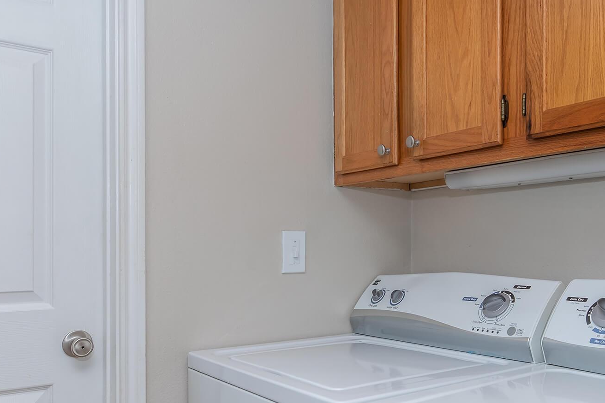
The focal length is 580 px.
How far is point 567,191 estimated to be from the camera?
1488mm

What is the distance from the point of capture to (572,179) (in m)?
1.44

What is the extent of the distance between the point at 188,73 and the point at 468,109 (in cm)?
77

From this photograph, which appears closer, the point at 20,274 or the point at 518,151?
the point at 518,151

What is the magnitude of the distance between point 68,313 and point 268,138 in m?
0.71

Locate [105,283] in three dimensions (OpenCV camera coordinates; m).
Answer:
(-0.49, 0.21, 1.55)

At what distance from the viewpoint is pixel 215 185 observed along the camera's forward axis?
1.67 metres

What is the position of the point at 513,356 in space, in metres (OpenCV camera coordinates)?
(0.49, 0.36, 1.27)

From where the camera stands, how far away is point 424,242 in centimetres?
196

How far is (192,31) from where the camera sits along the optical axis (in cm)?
168

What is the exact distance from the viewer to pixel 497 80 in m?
1.28

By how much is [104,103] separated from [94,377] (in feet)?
2.31

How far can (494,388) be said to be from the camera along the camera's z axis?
1.04m

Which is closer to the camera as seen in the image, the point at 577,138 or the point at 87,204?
the point at 577,138

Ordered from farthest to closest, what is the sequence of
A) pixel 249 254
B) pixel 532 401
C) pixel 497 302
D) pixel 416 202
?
pixel 416 202, pixel 249 254, pixel 497 302, pixel 532 401

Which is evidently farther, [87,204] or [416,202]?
[416,202]

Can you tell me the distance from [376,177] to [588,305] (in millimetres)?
714

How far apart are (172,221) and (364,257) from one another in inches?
25.2

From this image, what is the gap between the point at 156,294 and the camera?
1.55 m

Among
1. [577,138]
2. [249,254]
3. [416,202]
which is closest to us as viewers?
[577,138]

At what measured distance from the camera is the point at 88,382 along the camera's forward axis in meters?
1.53

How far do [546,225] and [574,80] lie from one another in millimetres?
544

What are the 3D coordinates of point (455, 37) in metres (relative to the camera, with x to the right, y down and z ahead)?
(0.38, -0.40, 1.40)
